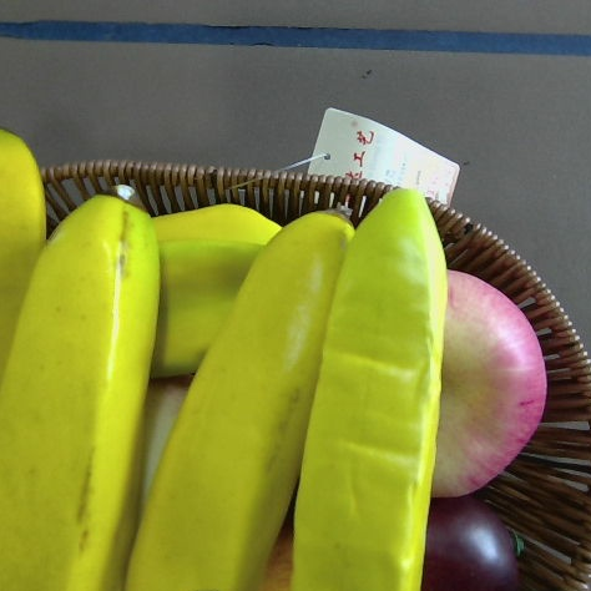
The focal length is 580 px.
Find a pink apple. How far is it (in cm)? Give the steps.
Pixel: (494, 364)
Opposite edges: (486, 483), (500, 291)
Size in pixels = sqrt((500 - 486)^2 + (483 - 291)^2) = 193 px
Real size: about 6.6 cm
Distance from the camera = focal length * real size / size in pixels = 580 * 6.6 / 193 = 19.8 cm
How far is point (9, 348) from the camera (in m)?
0.182
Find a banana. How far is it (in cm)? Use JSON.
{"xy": [61, 491], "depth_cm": 15.8}
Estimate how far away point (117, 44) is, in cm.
28.5
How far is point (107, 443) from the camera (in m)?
0.161
